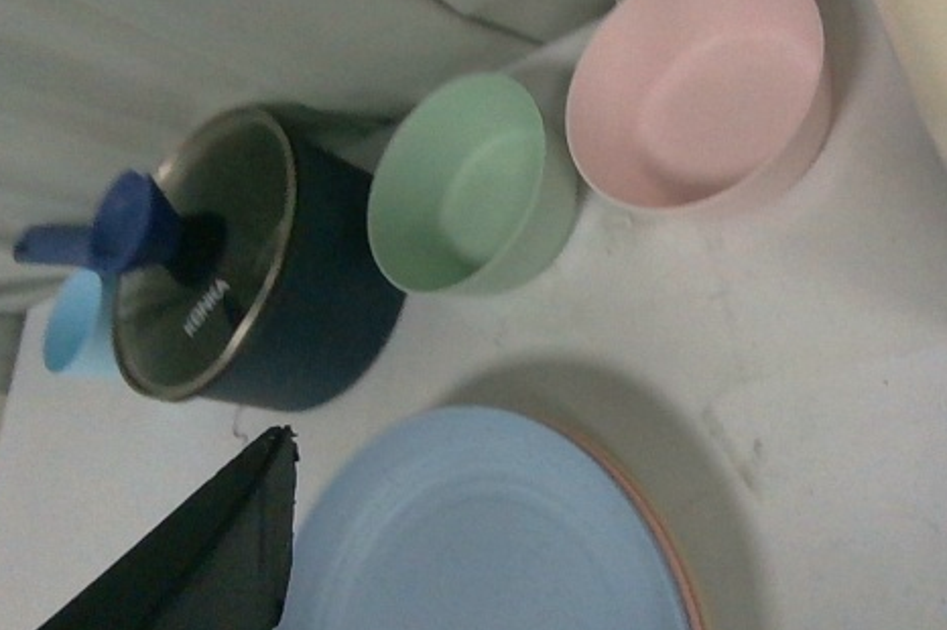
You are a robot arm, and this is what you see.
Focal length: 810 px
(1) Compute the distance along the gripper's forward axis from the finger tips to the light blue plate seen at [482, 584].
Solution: 0.160 m
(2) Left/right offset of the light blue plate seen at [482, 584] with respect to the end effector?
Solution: Left by 0.028 m
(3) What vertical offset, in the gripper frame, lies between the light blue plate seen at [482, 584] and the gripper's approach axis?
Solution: Down by 0.238 m
